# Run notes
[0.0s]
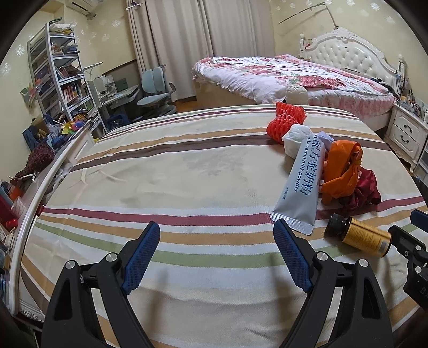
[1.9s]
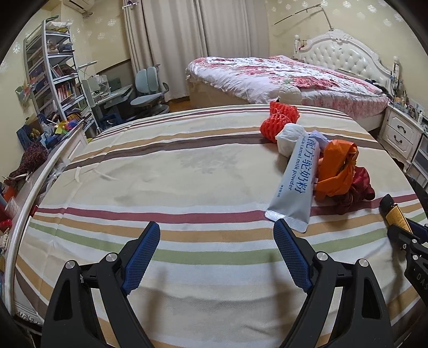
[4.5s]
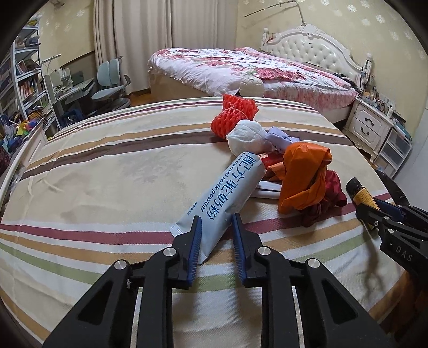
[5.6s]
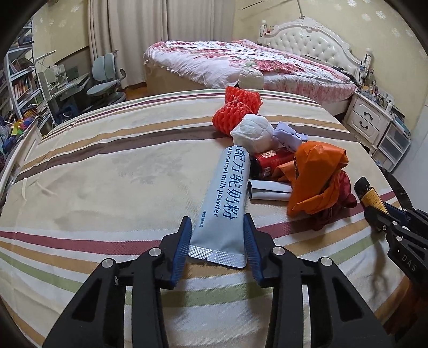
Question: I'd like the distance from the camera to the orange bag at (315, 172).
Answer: 10.0 cm

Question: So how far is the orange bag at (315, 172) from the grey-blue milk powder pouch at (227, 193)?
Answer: 6.7 cm

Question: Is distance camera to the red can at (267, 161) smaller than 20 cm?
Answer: Yep

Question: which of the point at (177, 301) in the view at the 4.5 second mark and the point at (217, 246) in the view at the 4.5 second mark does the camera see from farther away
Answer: The point at (217, 246) in the view at the 4.5 second mark

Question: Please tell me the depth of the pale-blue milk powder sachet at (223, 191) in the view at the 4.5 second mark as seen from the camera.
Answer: 12.6 cm

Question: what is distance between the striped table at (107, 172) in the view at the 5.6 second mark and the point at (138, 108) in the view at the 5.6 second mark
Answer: 17.1 cm

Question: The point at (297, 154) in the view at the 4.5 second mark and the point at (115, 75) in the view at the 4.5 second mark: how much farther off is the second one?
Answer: 143.5 cm

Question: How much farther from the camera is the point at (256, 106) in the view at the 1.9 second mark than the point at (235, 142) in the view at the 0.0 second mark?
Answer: 10.8 cm

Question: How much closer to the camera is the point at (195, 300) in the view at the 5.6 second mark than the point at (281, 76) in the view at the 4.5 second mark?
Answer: 52.0 cm

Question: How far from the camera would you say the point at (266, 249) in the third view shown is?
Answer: 7.7 cm

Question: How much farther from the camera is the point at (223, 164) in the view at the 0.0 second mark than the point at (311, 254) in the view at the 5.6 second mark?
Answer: 10.8 cm

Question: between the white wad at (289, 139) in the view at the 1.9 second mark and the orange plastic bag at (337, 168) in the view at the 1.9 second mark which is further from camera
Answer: The white wad

